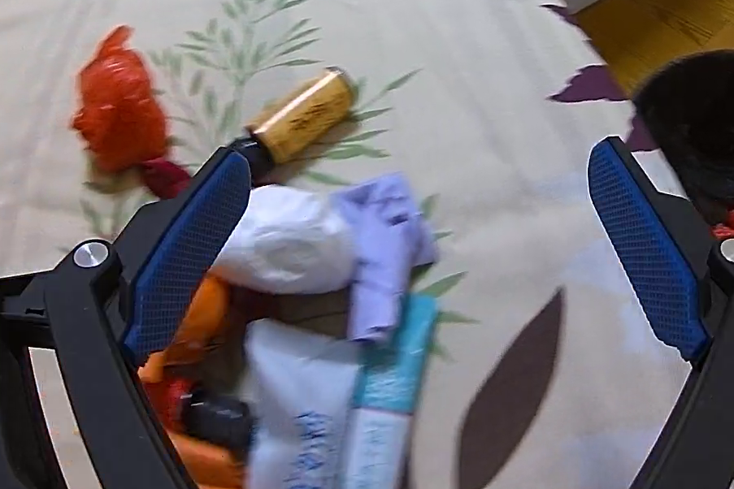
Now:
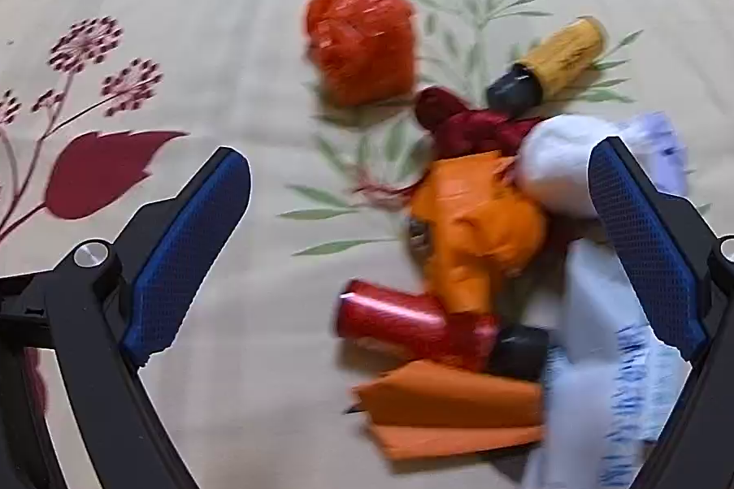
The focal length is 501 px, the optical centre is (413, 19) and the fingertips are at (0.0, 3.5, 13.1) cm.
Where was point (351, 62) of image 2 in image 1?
[94, 134]
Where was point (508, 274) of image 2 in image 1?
[189, 347]
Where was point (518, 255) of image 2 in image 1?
[192, 330]
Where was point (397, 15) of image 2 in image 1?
[130, 87]
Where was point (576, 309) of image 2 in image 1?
[260, 388]
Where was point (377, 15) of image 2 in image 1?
[110, 88]
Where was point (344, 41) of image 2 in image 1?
[87, 114]
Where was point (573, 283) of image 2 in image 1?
[254, 363]
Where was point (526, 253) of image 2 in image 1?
[203, 328]
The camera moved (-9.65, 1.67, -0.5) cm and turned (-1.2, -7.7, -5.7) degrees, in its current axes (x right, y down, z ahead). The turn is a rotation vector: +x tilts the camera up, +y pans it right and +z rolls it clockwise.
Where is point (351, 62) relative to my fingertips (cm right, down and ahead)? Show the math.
Same point in image 1: (94, 134)
Lens distortion: too large to triangulate
Depth ≈ 21.4 cm
Right of the camera = (x − centre x) × depth / focal length = (351 − 413) × 21.4 / 501 = -2.6 cm
Down from the camera = (y − centre y) × depth / focal length = (62 − 19) × 21.4 / 501 = 1.8 cm
From the fingertips = (right, down, depth) − fingertips = (-2.6, 1.8, 21.4) − (0.0, 3.5, 13.1) = (-2.6, -1.7, 8.3) cm
Is that point where the fingertips would close? no
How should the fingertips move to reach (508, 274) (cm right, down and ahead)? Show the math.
Same point in image 1: (189, 347)
Lens distortion: too large to triangulate
Depth ≈ 14.2 cm
Right of the camera ≈ 3.0 cm
Down from the camera ≈ 8.1 cm
From the fingertips = (right, down, depth) − fingertips = (3.0, 8.1, 14.2) − (0.0, 3.5, 13.1) = (3.0, 4.6, 1.1) cm
Is that point where the fingertips would close? no
